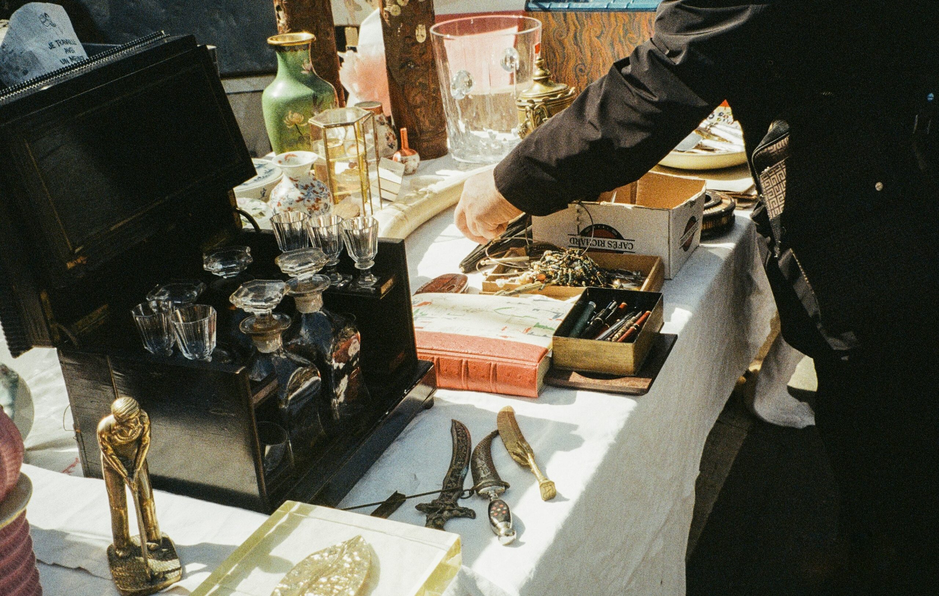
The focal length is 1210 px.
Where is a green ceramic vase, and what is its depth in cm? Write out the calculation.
Position in the image: (294, 94)
Edges: (290, 150), (298, 33)
Span in the image = √((298 - 290)² + (150 - 33)²) = 117 px
Actual span ≈ 20.5 cm
Depth = focal length · actual span / span in the image = 1210 · 20.5 / 117 = 212.0 cm
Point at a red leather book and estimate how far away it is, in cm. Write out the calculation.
Position in the image: (487, 341)
Edges: (416, 333), (549, 346)
Span in the image = √((549 - 416)² + (346 - 333)²) = 134 px
Actual span ≈ 17.2 cm
Depth = focal length · actual span / span in the image = 1210 · 17.2 / 134 = 155.3 cm
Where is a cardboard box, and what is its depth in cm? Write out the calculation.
Position in the image: (599, 258)
Edges: (483, 282), (661, 267)
Span in the image = √((661 - 483)² + (282 - 267)²) = 179 px
Actual span ≈ 25.9 cm
Depth = focal length · actual span / span in the image = 1210 · 25.9 / 179 = 175.1 cm
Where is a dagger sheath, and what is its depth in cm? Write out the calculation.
Position in the image: (492, 489)
Edges: (480, 441), (506, 543)
Span in the image = √((506 - 480)² + (543 - 441)²) = 105 px
Actual span ≈ 11.7 cm
Depth = focal length · actual span / span in the image = 1210 · 11.7 / 105 = 134.8 cm
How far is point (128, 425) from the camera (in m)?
1.159
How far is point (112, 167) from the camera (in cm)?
135.0
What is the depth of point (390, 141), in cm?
224.4
